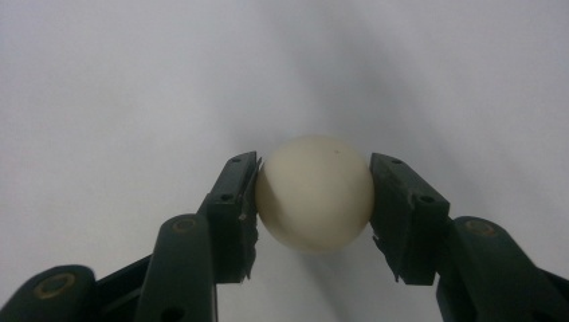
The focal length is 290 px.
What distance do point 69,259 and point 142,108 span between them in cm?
8.3

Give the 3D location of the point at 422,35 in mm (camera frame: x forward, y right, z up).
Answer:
(158, 75, 68)

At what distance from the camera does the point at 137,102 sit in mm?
148

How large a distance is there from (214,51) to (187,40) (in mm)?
15

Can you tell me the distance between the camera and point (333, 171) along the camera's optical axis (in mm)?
72

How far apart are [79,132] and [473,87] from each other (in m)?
0.208

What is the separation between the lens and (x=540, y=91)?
16.0 cm

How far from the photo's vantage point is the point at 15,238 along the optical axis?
142 millimetres

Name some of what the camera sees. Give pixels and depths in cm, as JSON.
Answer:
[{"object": "pale counter", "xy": [136, 81], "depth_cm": 14.9}, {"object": "small cream-white ball", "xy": [316, 195], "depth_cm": 7.0}]

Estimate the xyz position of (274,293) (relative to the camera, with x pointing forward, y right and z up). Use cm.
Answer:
(14.6, -0.5, -6.7)

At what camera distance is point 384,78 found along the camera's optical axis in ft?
0.510

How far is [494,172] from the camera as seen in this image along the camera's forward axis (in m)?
0.156

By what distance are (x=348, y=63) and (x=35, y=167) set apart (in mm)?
167

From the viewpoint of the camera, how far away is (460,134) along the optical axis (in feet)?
0.511

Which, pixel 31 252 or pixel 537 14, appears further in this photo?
pixel 537 14

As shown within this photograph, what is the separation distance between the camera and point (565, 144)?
0.521 feet
